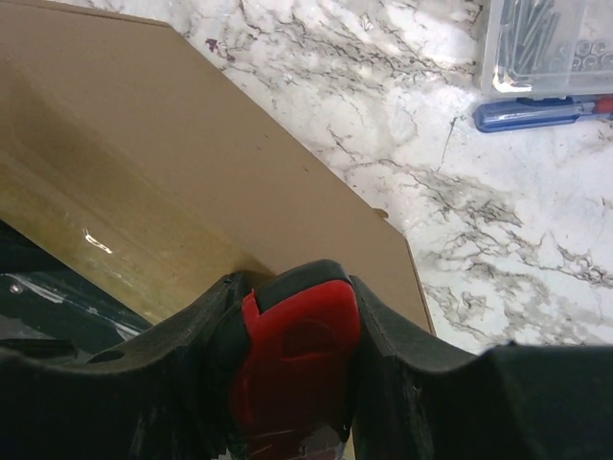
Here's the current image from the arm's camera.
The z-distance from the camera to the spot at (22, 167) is 0.135 m.
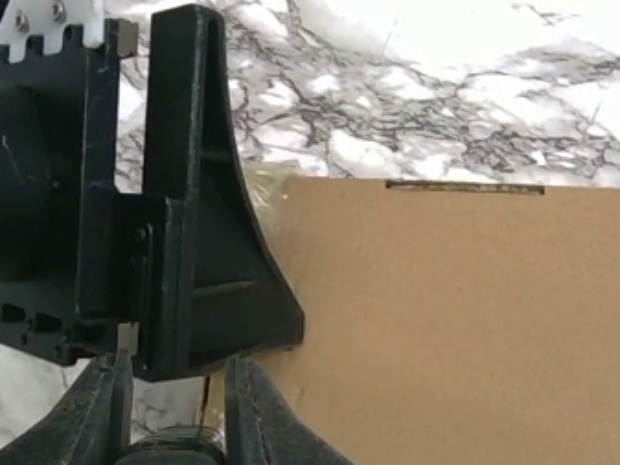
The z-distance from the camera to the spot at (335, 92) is 0.385 m.
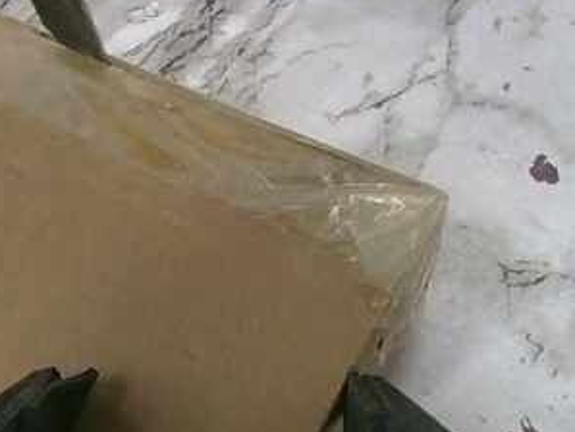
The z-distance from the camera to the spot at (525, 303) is 0.209 m.
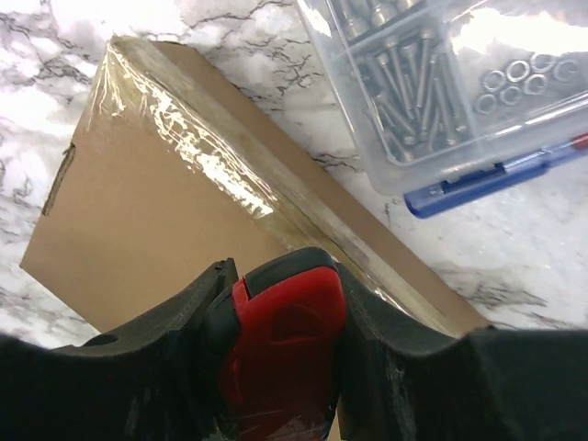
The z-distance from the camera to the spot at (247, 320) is 0.085 m.
